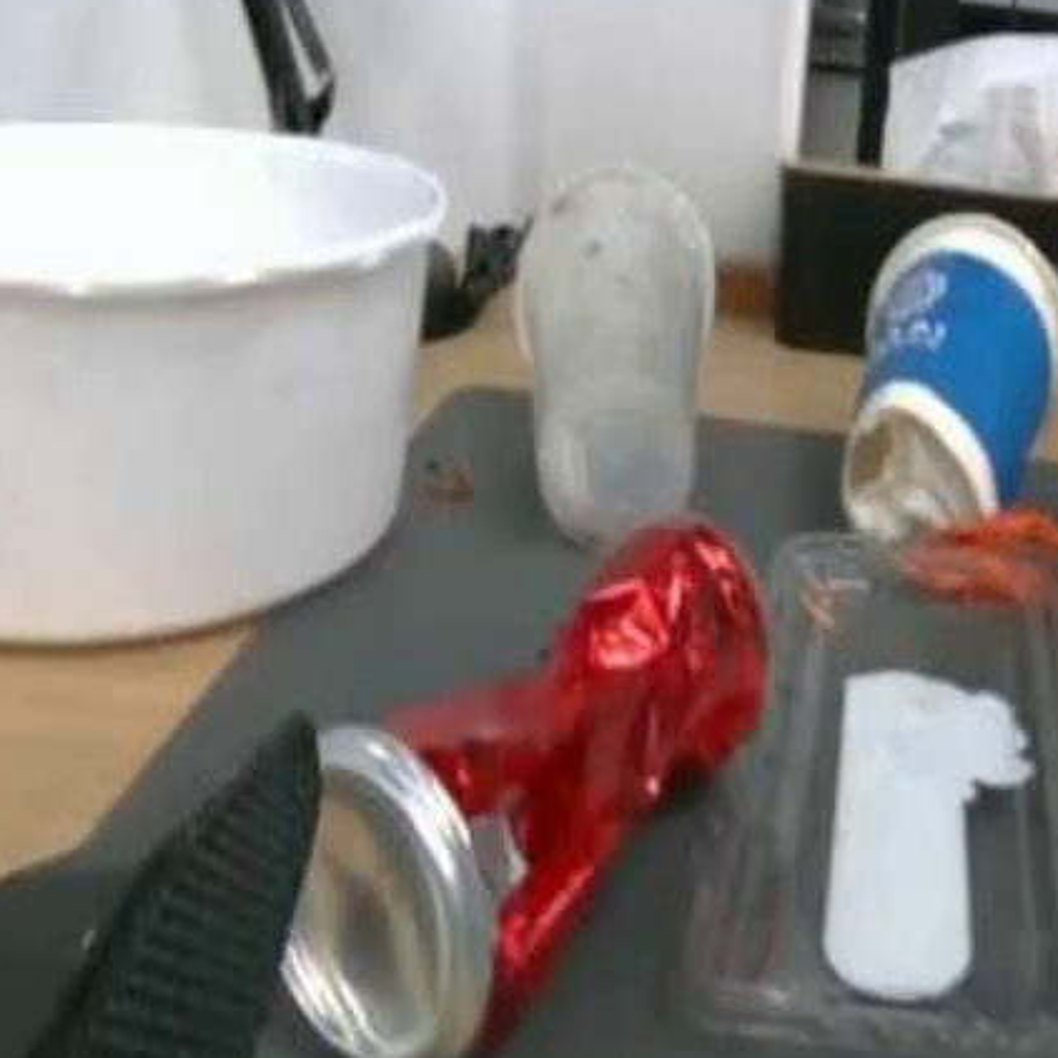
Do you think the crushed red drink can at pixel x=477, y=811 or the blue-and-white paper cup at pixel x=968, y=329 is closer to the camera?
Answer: crushed red drink can
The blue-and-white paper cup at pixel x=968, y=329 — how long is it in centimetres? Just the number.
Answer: 12.5
